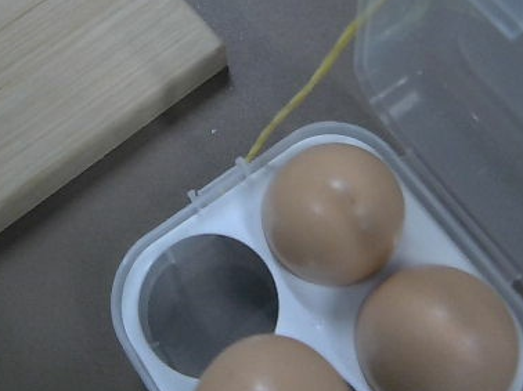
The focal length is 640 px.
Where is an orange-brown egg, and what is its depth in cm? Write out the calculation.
Position in the image: (267, 380)
Endpoints: (199, 381), (343, 381)
Apparent size = 343 - 199 = 144 px
Real size ≈ 3.2 cm
Depth = focal length × real size / apparent size = 640 × 3.2 / 144 = 14.2 cm
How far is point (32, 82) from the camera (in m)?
0.246
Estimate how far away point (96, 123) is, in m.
0.238
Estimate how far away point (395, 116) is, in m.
0.200
